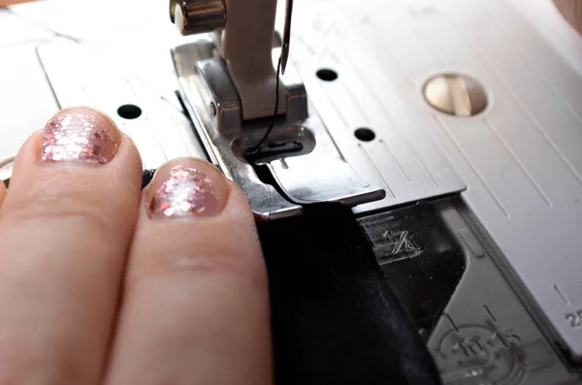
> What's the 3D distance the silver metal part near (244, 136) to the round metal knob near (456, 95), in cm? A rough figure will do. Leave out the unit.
4
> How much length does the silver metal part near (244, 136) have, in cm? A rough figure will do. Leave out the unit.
3
